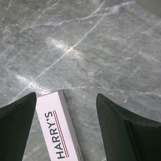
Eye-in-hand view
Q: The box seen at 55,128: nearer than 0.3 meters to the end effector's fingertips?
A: yes
